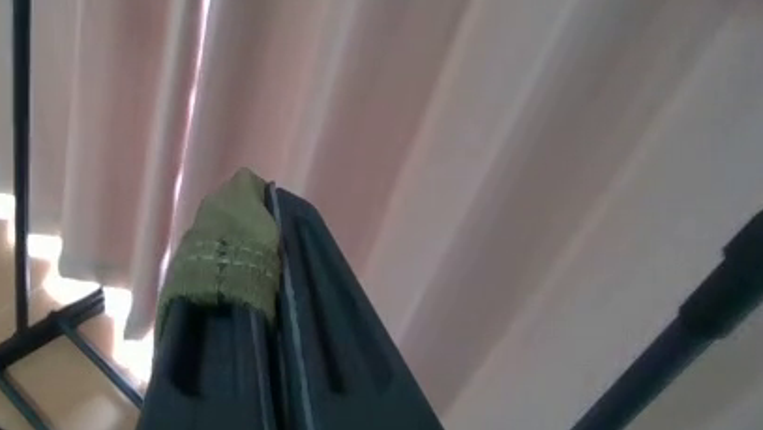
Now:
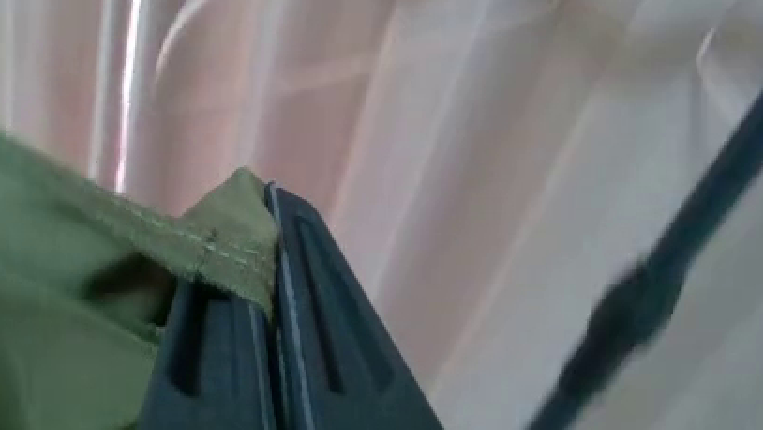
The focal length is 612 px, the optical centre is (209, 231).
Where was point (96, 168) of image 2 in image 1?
[169, 90]
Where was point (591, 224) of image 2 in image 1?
[713, 162]
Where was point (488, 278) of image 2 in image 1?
[584, 218]
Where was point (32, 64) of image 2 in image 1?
out of view
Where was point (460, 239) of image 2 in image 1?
[557, 175]
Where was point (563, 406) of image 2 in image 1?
[677, 346]
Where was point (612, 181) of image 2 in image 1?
[746, 113]
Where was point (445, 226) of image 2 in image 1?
[542, 160]
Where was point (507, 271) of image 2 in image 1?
[607, 211]
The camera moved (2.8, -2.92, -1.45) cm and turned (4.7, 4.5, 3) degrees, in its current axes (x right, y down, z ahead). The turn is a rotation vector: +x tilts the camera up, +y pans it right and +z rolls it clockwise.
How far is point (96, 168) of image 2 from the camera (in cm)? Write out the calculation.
In image 1: (169, 90)
Lens distortion: small
With the camera's turn undone = (169, 90) rotated by (-4.7, -4.5, -3) degrees = (115, 145)
Disparity in y = 145 - 168 = -23 px
Pixels from centre = 145 - 231 = -86 px
Depth = (focal length × move down - pixels from centre × move ahead) / disparity = (612 × (-2.92) - (-86) × (-1.45)) / (-23) = (-1787.04 - 124.7) / (-23) = -1911.74 / (-23) = 83.1 cm
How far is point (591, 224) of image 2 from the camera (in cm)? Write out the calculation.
In image 1: (713, 162)
Lens distortion: too large to triangulate
Depth ≈ 54.4 cm
